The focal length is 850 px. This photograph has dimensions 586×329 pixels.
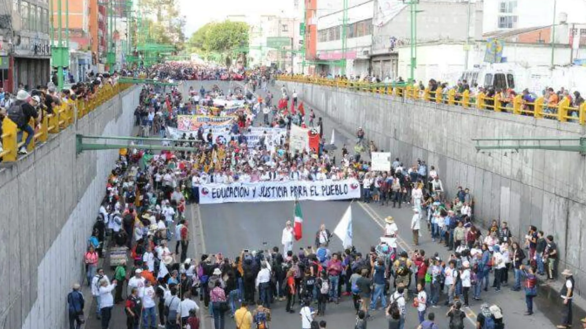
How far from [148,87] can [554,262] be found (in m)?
57.4

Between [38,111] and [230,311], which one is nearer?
[38,111]

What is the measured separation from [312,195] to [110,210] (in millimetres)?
10774

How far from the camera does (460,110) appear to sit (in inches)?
1391

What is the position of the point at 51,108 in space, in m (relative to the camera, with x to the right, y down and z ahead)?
(-5.41, -1.26, 19.03)

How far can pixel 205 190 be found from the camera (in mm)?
35082

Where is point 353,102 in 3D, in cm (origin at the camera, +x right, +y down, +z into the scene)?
(405, -413, 5653)

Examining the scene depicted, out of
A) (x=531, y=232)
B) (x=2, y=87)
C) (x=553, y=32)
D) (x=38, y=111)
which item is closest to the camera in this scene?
(x=38, y=111)

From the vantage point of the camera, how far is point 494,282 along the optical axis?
79.0 feet

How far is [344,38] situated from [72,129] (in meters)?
52.2

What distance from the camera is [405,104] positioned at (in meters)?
43.6

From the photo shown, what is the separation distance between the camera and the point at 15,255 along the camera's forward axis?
1375 cm

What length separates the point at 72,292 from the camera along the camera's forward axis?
18.7 metres

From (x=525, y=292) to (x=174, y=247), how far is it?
11.3m

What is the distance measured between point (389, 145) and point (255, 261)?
25.7 meters

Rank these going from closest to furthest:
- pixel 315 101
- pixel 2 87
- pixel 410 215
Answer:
pixel 410 215
pixel 2 87
pixel 315 101

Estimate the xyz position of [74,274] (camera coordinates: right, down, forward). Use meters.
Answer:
(-5.47, 2.75, 21.24)

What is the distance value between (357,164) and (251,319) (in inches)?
850

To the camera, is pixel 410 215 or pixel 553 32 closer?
pixel 410 215

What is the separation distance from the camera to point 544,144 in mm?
27189

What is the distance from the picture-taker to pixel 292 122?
53.5m

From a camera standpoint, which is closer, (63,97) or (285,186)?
(63,97)

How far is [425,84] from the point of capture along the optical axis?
63.6 metres
